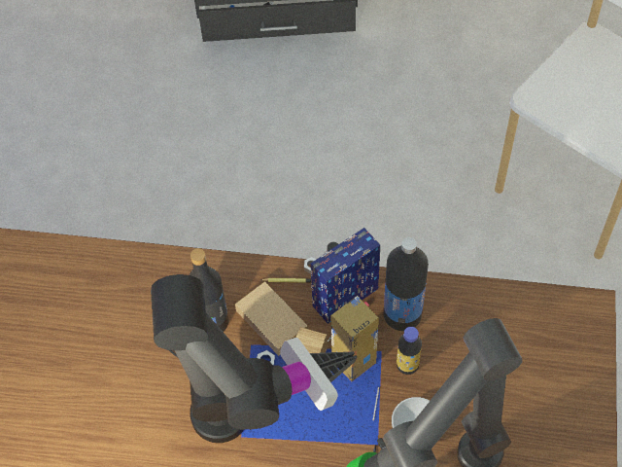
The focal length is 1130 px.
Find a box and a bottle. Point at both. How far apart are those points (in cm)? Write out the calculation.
Box: at (269, 316), depth: about 254.6 cm
Bottle: at (408, 351), depth: about 240.8 cm
Difference across the image: about 30.8 cm
Depth difference = 254.6 - 240.8 = 13.8 cm
Distance = sqrt(difference across the image^2 + depth difference^2) = sqrt(30.8^2 + 13.8^2) = 33.8 cm
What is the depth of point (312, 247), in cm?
355.8
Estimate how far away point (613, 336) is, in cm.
254.0
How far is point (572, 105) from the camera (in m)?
3.250
